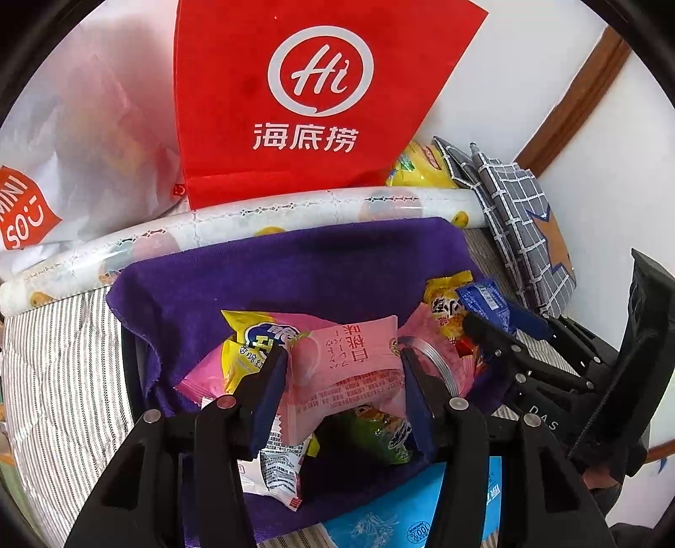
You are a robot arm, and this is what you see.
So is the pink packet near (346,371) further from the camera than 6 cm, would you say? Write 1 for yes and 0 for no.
1

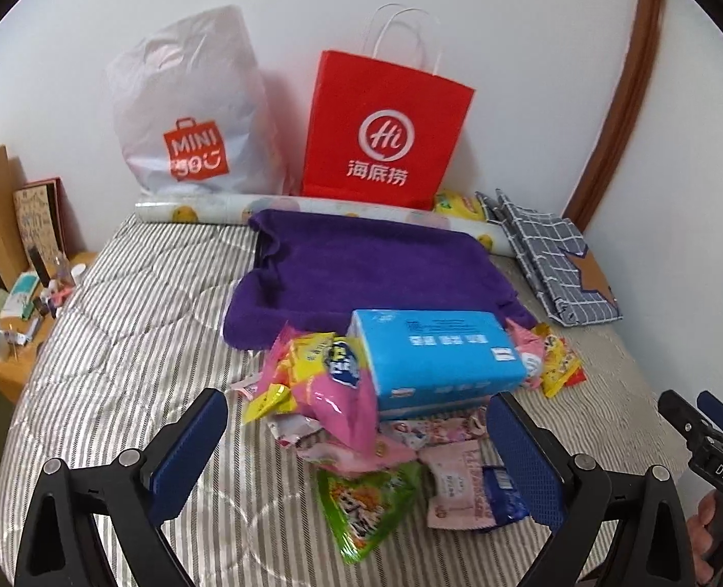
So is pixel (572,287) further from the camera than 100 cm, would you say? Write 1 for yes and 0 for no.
0

